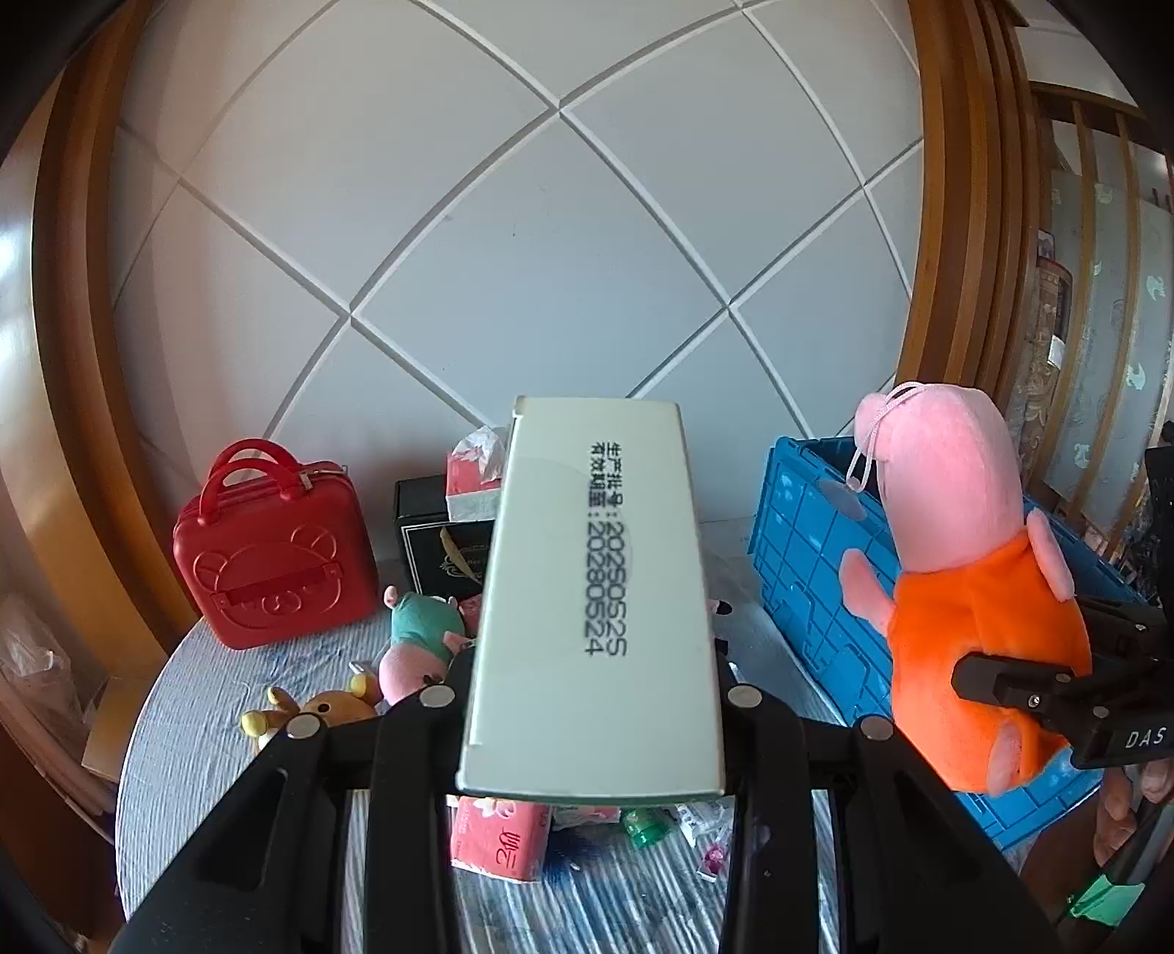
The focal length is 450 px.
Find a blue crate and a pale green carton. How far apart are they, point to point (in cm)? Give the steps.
Blue crate: at (815, 558), depth ≈ 49.9 cm
Pale green carton: at (591, 602), depth ≈ 8.5 cm
Offset in the image plane ≈ 28.4 cm
Depth offset = 49.9 - 8.5 = 41.4 cm
Total distance = √(offset in the image plane² + depth offset²) = √(28.4² + 41.4²) = 50.2 cm
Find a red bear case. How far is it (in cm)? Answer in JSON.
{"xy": [276, 547], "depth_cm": 49.5}
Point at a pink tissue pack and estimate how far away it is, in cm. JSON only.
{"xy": [500, 841], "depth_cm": 32.9}
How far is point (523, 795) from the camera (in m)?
0.062
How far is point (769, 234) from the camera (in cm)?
62.8
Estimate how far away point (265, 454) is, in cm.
53.0
